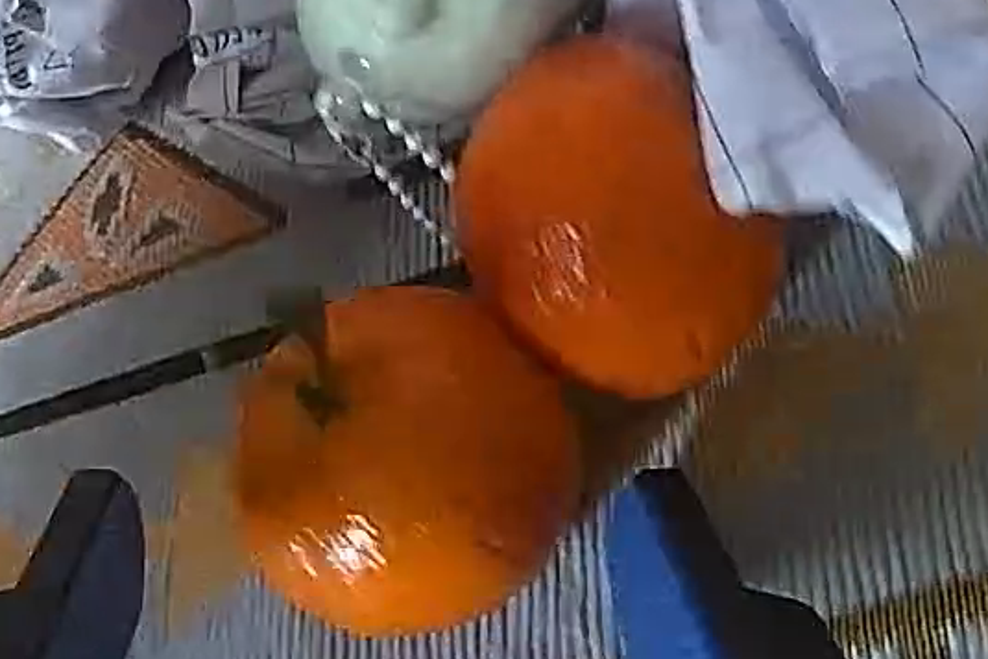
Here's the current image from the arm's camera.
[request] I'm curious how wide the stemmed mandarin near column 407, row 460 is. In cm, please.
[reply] ~3.9 centimeters
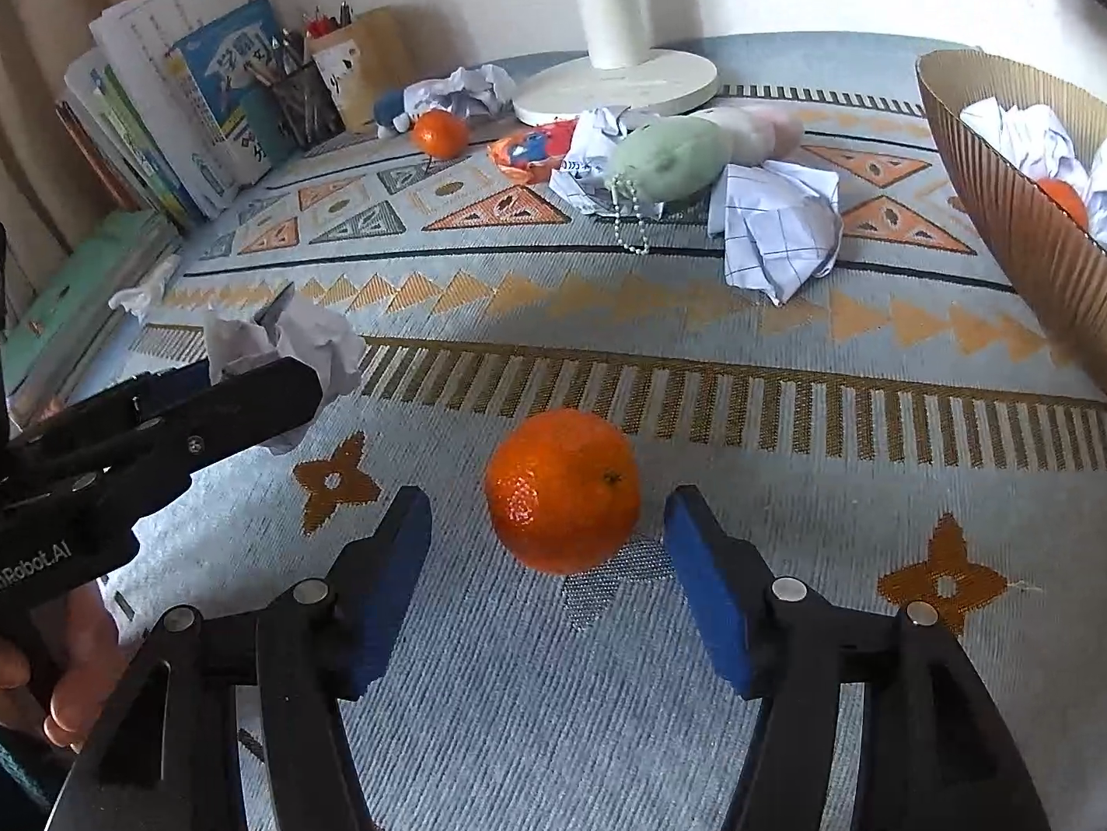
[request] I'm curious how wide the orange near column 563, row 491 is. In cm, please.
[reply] ~3.6 centimeters
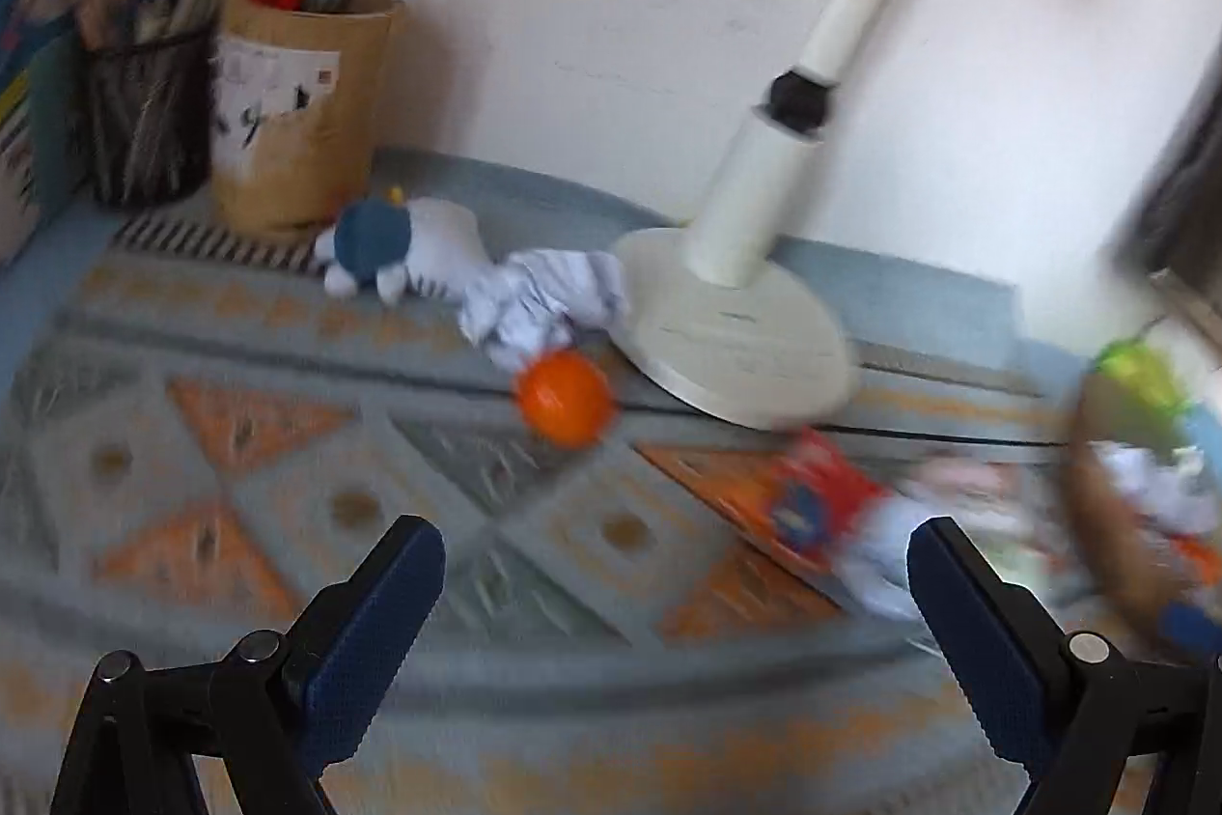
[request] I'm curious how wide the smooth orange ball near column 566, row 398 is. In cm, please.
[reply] ~3.6 centimeters
